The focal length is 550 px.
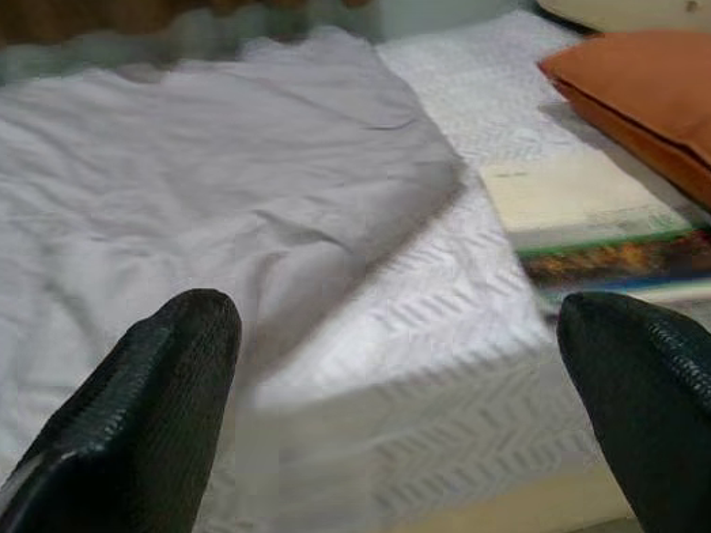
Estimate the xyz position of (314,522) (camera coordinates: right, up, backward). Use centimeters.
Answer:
(-3.8, -24.3, -51.6)

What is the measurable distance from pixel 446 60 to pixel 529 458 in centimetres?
77.5

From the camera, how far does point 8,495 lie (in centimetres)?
5.6

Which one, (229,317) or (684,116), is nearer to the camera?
(229,317)

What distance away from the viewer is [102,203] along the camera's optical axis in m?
0.722

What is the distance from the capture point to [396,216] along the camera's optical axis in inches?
21.79

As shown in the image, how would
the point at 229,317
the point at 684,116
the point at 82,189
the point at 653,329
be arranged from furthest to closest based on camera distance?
1. the point at 82,189
2. the point at 684,116
3. the point at 229,317
4. the point at 653,329

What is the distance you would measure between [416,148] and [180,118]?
428mm

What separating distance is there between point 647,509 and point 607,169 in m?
0.644

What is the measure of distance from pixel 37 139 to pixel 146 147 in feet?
0.654

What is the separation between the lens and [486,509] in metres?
0.563

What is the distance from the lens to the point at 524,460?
1.742 ft

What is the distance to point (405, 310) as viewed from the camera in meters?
0.502

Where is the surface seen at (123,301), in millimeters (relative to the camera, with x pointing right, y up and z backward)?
(-190, -29, -451)

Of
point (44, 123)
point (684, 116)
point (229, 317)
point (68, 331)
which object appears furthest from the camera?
point (44, 123)

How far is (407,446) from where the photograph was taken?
1.619 feet

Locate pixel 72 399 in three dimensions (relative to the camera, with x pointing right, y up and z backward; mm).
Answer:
(-34, -16, -65)

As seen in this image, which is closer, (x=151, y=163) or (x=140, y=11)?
(x=151, y=163)

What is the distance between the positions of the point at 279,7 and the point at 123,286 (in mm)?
785

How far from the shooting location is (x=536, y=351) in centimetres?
47.2

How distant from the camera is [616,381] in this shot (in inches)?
3.26

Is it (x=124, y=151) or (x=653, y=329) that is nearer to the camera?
(x=653, y=329)

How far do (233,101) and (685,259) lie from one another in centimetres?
73.0
